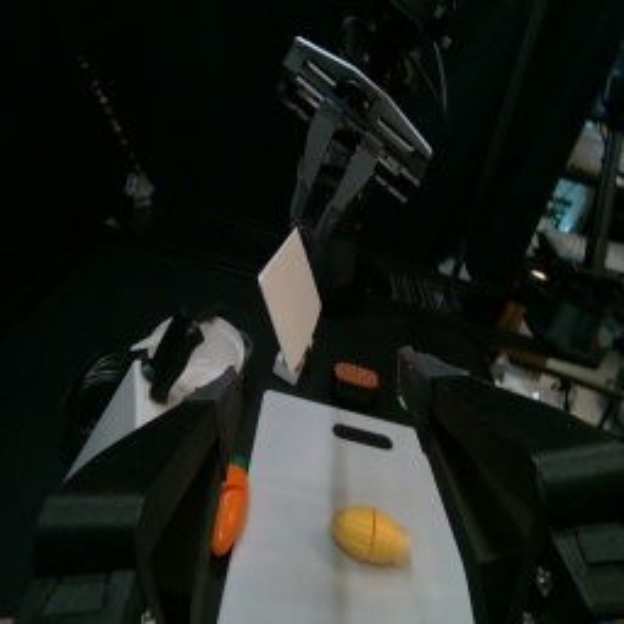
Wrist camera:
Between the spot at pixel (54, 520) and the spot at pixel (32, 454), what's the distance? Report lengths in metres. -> 0.411 metres
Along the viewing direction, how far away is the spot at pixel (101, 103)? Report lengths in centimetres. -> 63.5 centimetres or so.
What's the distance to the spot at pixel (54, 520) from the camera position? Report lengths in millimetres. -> The spot at pixel (54, 520) sits about 70 millimetres away.
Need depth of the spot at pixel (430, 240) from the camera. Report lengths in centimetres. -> It's roughly 88.1 centimetres from the lens.
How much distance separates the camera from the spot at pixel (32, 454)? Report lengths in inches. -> Looks like 15.4 inches.
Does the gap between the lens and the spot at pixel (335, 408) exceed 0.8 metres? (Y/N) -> N
